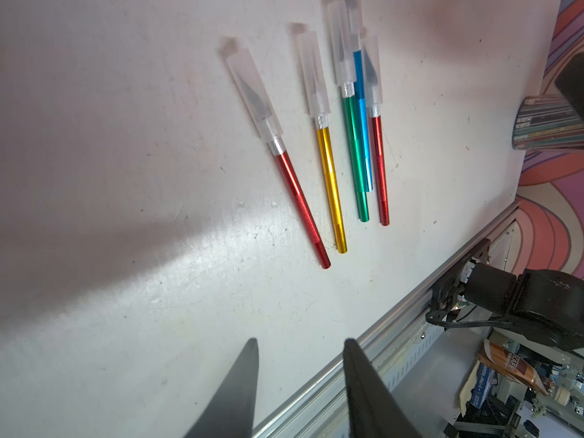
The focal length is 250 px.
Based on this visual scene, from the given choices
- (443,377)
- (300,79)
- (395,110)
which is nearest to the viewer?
(300,79)

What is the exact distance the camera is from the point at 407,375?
0.35m

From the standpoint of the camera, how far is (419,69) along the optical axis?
0.20 meters

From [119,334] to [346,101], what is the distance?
177 mm

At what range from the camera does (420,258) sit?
29.7cm

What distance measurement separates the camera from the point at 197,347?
5.66 inches

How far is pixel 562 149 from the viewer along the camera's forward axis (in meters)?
0.37

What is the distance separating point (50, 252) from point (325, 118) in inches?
5.57

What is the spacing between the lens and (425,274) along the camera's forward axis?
32.0 centimetres

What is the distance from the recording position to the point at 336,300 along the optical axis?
8.43 inches

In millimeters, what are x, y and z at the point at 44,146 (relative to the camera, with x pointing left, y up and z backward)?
(87, 24, -89)

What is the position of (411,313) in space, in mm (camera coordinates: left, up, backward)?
(-159, -117, -319)

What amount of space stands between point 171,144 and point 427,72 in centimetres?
22.2

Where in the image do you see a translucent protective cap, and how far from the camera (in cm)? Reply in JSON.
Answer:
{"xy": [252, 95], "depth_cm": 12.2}

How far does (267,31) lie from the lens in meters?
0.12

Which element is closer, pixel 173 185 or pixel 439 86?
pixel 173 185

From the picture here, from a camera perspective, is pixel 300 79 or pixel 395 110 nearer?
pixel 300 79

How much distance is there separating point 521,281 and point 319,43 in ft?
1.31
